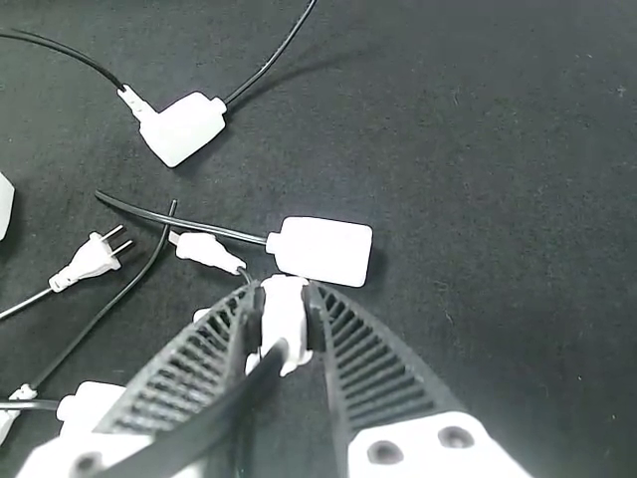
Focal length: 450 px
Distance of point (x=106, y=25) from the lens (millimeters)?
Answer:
371
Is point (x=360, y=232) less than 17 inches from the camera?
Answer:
yes
